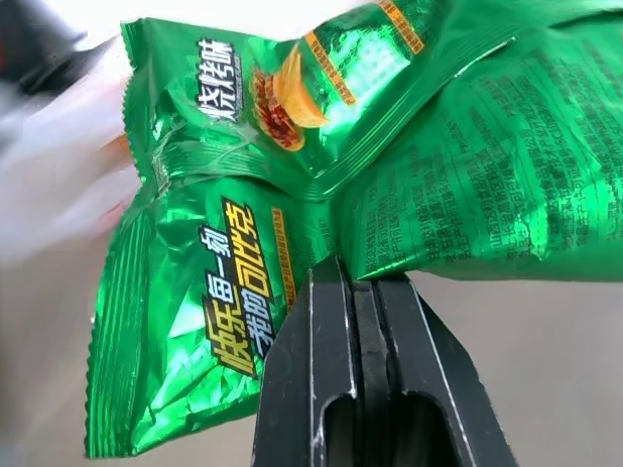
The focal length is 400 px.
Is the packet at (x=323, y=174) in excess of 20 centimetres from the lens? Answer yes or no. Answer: No.
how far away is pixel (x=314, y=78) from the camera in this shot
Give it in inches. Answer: The depth is 5.1 inches.
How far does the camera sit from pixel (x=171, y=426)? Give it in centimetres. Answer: 7.6 centimetres from the camera.
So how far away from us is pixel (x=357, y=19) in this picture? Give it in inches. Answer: I'd estimate 5.0 inches.
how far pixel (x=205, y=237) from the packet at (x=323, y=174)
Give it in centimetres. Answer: It comes to 4.6 centimetres.
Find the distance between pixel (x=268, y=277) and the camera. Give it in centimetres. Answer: 9.6 centimetres.
